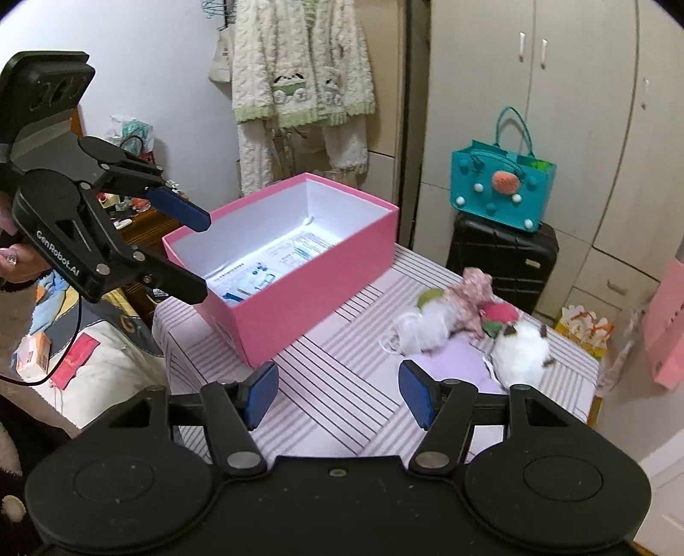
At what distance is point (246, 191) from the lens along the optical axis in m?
1.09

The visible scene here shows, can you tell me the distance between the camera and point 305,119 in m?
0.95

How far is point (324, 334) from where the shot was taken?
1.331 feet

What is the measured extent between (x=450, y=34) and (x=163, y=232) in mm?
1242

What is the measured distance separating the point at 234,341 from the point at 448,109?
3.249ft

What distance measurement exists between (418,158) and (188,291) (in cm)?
124.8

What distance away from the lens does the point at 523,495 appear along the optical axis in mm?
42

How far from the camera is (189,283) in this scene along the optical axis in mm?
162

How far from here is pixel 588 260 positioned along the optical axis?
0.86 m

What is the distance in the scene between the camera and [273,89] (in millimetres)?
849

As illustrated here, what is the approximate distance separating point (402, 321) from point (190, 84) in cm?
148.4

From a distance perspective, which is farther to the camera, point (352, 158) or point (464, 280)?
point (352, 158)

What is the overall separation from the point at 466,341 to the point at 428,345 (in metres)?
0.09

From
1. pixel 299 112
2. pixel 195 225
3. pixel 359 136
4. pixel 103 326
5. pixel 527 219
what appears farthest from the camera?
pixel 359 136

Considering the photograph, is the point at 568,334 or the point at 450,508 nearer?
the point at 450,508

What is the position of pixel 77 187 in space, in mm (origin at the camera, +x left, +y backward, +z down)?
(151, -130, -63)

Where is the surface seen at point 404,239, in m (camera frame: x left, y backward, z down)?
(-0.330, -1.544, -0.278)

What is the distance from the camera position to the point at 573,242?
2.857 feet

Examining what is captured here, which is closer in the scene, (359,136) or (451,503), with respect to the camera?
(451,503)

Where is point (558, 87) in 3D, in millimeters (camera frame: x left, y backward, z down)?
(-657, -617, -618)

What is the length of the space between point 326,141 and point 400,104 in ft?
1.16

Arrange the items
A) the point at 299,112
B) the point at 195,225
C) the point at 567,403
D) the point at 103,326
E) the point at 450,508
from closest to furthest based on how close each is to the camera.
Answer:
1. the point at 450,508
2. the point at 195,225
3. the point at 567,403
4. the point at 103,326
5. the point at 299,112

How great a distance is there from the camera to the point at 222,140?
141.7 cm
